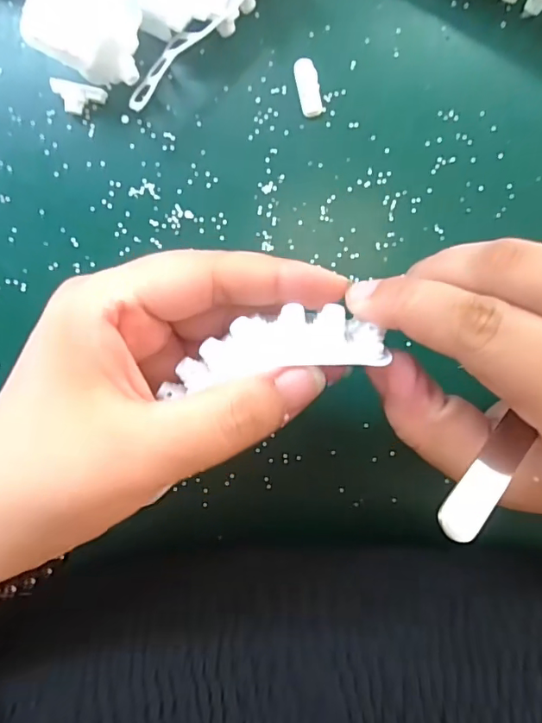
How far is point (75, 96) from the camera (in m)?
0.212
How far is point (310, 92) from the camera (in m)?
0.215
